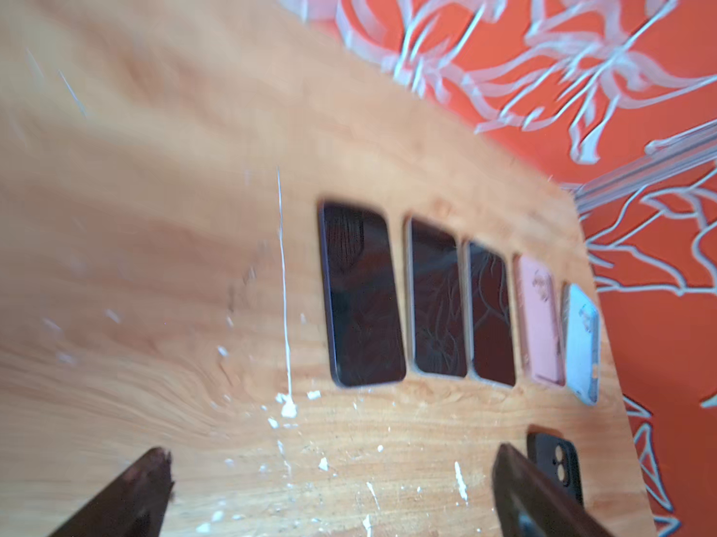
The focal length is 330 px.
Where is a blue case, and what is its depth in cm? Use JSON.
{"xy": [577, 312], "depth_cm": 46.3}
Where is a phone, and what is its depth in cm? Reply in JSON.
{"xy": [362, 306], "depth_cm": 27.3}
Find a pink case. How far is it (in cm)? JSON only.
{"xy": [542, 360], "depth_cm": 39.4}
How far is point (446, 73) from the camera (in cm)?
43.3
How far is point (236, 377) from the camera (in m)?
0.210
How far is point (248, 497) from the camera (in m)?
0.195
